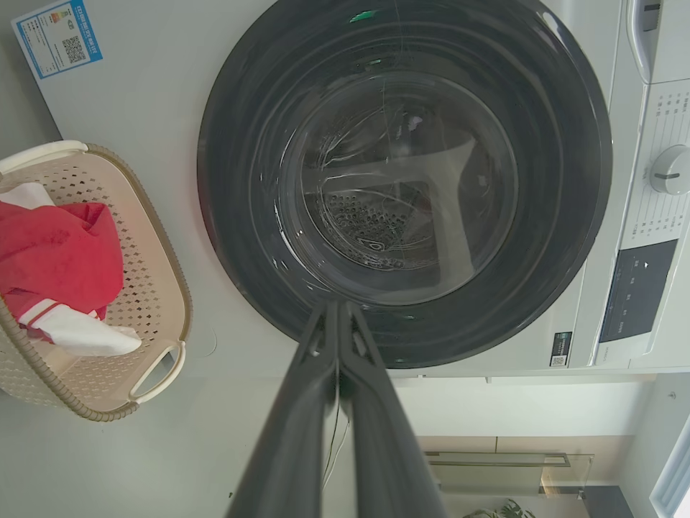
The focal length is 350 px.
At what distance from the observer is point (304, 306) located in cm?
45.9

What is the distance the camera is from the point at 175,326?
0.45 m

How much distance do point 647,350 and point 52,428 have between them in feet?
2.49

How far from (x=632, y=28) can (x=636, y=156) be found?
0.364ft

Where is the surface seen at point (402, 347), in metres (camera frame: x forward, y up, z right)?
(0.460, -0.114, 0.075)

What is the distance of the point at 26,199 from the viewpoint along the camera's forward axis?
1.038 ft

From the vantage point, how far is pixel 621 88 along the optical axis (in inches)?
11.69

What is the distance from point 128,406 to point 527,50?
1.664 ft

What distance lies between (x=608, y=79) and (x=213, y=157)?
379 millimetres

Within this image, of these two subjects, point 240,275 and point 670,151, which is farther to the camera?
point 240,275

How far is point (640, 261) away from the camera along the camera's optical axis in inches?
14.90

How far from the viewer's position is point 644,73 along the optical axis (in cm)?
28.8

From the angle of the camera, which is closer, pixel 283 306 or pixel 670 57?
pixel 670 57

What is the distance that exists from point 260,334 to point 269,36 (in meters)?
0.39

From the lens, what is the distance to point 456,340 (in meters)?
0.45

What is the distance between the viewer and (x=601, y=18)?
27.6cm

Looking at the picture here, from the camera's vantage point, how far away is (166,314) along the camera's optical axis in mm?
455

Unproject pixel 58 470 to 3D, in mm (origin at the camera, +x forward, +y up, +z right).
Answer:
(433, -267, -362)

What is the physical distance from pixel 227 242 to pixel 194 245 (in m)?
0.07

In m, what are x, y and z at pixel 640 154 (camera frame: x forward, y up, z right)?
(0.321, 0.097, 0.275)

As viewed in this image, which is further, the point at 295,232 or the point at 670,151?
the point at 295,232
